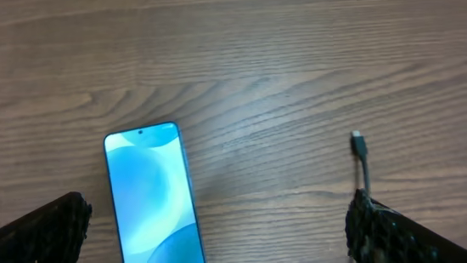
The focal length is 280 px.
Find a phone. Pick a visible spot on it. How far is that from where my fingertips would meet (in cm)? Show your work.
Where the fingertips would meet: at (218, 208), depth: about 9.5 cm
Phone: at (146, 159), depth: about 27.0 cm
Ahead = object depth - fingertip depth = 27.0 - 9.5 = 17.5 cm
Right of the fingertips: about -7.3 cm
Down from the fingertips: about 1.4 cm
Total distance = sqrt(ahead^2 + right^2 + down^2) = sqrt(17.5^2 + (-7.3)^2 + 1.4^2) = 19.0 cm
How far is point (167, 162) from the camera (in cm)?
27.1
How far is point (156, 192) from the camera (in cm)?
26.6
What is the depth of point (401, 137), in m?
0.30
